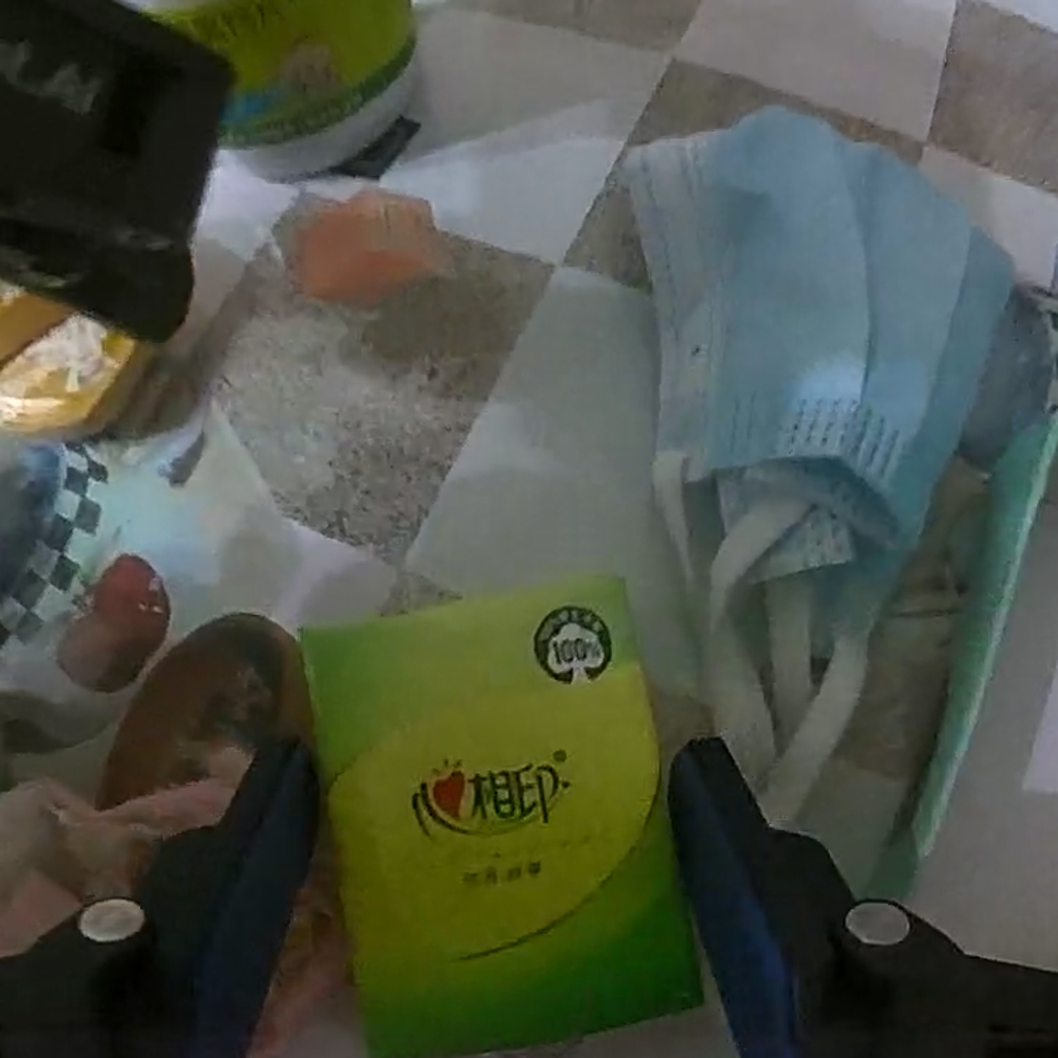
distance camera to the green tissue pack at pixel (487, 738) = 11 centimeters
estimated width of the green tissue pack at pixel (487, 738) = 4 centimeters
